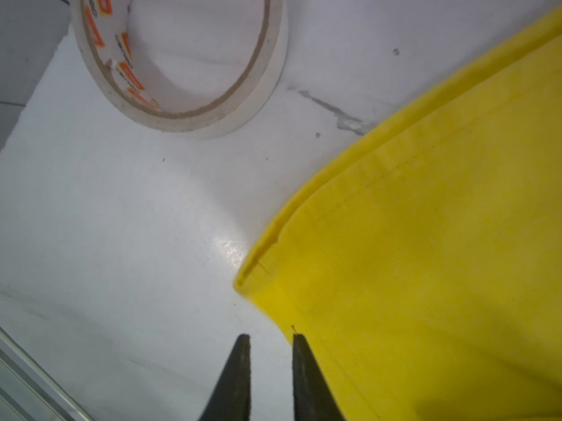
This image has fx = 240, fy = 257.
> Tell me the along-axis distance from the gripper's tips to the cloth @ [421, 259]. I need it in metres.
Roughly 0.027 m.
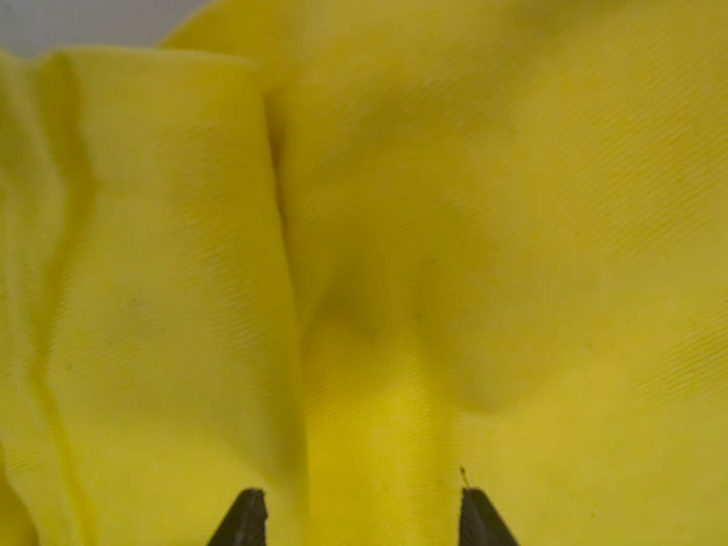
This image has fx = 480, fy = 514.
> Tell me the along-axis distance from the gripper's tips to the yellow cloth @ [550, 197]. I need it in metres.
Roughly 0.026 m.
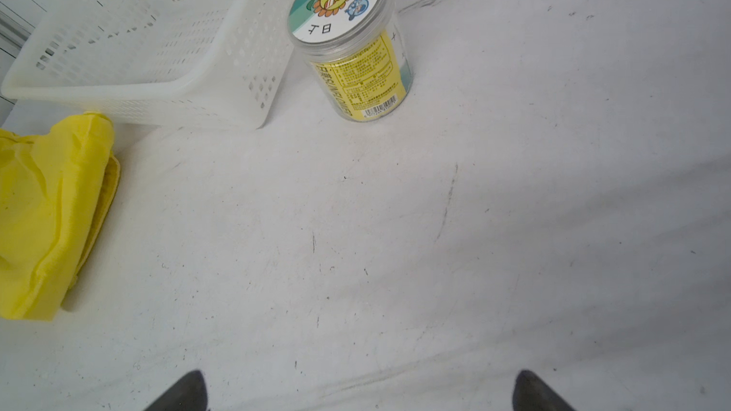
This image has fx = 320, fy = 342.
> Tell me the along-axis distance from the gripper's tips to the yellow label @ [363, 81]. I need it in metres.
Roughly 0.202 m.
